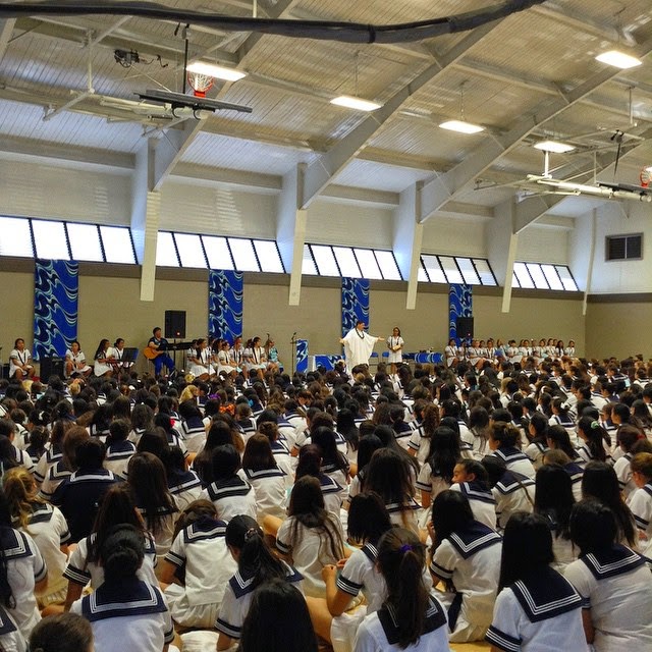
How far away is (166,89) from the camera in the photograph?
502 inches

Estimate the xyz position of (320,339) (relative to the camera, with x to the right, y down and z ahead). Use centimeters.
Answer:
(-16, 39, 2086)

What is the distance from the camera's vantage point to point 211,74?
11.6 metres

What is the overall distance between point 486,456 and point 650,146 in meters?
18.5

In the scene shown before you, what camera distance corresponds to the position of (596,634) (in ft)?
10.5

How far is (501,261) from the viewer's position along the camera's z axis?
2434 cm

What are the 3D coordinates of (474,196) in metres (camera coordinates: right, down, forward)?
(4.72, -4.14, 23.19)

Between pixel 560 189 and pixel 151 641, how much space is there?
62.2 feet

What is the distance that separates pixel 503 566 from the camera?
2986mm

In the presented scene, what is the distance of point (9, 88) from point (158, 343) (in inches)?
252

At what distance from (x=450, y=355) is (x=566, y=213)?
8.17m

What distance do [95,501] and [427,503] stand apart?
250 centimetres

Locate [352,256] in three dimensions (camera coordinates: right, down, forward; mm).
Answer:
(823, -2127, 22188)

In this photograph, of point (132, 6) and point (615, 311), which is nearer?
point (132, 6)

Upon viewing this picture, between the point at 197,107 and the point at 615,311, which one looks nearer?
the point at 197,107

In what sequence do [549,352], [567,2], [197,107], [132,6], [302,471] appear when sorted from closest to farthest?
[132,6] < [302,471] < [197,107] < [567,2] < [549,352]

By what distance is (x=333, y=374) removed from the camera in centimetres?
1230

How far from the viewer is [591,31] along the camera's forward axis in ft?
45.5

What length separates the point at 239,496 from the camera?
14.6 ft

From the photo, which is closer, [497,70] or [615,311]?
[497,70]

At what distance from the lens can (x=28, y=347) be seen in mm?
16641

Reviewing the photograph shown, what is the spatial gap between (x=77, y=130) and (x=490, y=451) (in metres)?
13.1

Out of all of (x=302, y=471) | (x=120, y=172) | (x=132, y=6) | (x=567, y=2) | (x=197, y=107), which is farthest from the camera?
(x=120, y=172)
